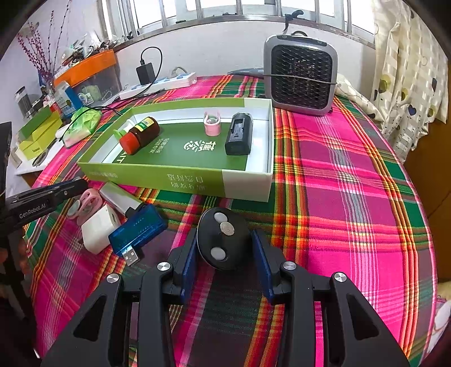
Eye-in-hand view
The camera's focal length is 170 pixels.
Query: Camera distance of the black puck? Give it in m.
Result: 0.106
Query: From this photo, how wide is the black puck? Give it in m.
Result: 0.037
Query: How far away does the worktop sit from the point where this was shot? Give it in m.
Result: 0.149
